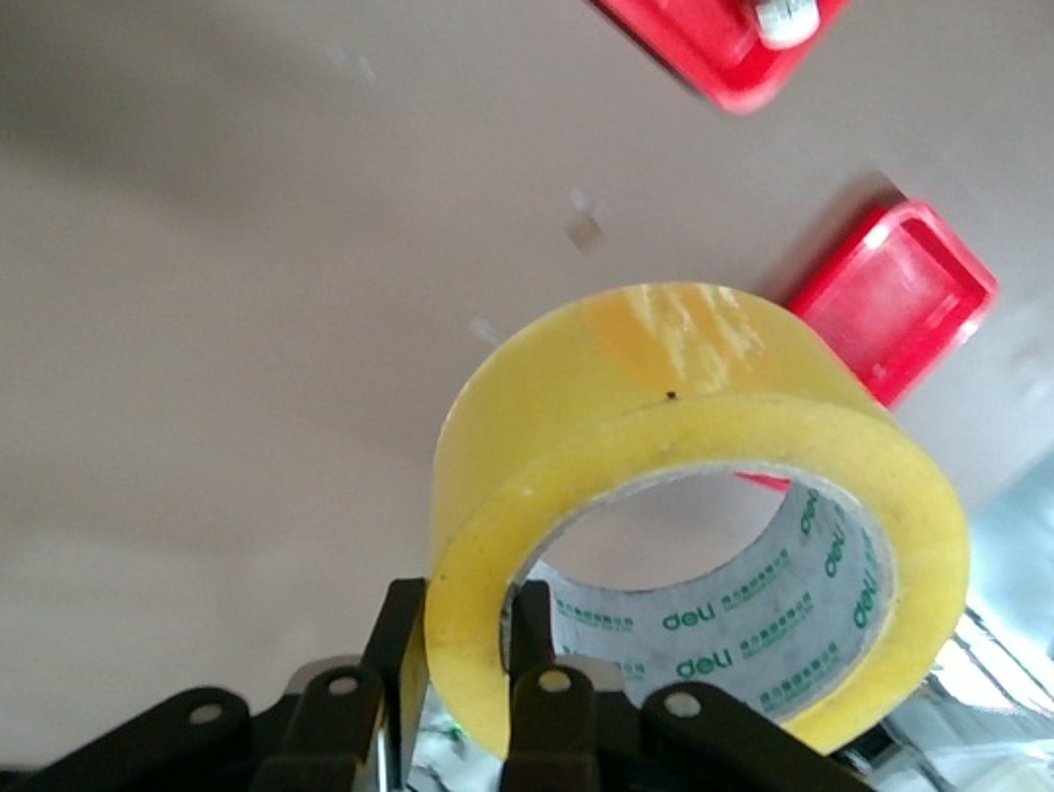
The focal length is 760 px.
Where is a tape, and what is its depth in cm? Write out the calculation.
Location: (639, 387)
Endpoints: (433, 520), (962, 517)
Size in pixels = √((962 − 433)² + (520 − 517)²) = 529 px
True size ≈ 10.4 cm
Distance from the camera = focal length × true size / size in pixels = 760 × 10.4 / 529 = 14.9 cm
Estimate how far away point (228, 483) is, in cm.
60.9
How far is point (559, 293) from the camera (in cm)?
62.2
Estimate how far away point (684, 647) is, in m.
0.202
